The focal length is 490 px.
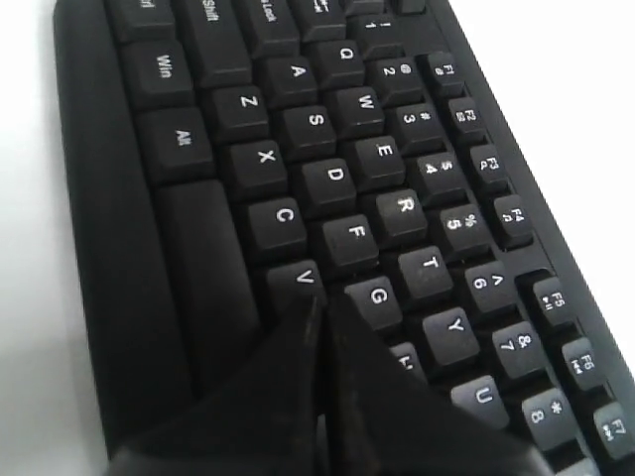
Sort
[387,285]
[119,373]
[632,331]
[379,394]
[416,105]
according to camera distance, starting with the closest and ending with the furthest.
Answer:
[379,394], [119,373], [387,285], [416,105], [632,331]

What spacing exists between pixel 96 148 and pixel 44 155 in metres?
0.02

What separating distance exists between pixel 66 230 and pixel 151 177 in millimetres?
29

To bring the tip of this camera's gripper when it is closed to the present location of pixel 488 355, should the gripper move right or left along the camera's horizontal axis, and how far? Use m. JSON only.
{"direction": "right", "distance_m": 0.047}

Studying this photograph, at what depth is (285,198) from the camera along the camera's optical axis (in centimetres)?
13.8

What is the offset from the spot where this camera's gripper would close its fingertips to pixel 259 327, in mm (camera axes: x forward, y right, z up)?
(4, -16, 6)

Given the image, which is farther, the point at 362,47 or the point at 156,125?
the point at 362,47

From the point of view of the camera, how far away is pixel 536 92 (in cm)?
21.8

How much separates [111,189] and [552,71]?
0.649 feet

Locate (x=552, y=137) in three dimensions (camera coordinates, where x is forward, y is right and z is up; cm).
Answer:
(21.1, 10.1, 3.4)

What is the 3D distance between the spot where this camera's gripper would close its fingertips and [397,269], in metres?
0.04

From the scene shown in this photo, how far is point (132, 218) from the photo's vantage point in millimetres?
129

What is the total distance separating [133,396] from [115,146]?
66mm

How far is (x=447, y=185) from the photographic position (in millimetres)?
155

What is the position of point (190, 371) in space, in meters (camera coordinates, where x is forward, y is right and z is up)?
(0.119, -0.030, -0.037)

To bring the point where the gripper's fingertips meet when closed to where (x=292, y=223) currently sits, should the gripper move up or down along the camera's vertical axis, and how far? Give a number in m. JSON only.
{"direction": "up", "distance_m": 0.032}

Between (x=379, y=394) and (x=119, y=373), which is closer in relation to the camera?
(x=379, y=394)

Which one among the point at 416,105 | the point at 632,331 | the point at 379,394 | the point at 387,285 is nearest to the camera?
the point at 379,394

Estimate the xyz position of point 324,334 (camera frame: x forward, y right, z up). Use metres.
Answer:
(0.103, 0.002, -0.025)

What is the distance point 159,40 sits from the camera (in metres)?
0.15

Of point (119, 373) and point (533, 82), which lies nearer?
point (119, 373)

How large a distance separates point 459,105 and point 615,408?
4.09 inches

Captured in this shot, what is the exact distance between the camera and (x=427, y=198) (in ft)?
0.50

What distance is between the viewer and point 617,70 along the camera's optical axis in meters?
0.24

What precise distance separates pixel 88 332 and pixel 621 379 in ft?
0.50

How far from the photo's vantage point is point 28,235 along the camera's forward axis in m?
0.13

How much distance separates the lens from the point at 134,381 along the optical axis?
115mm
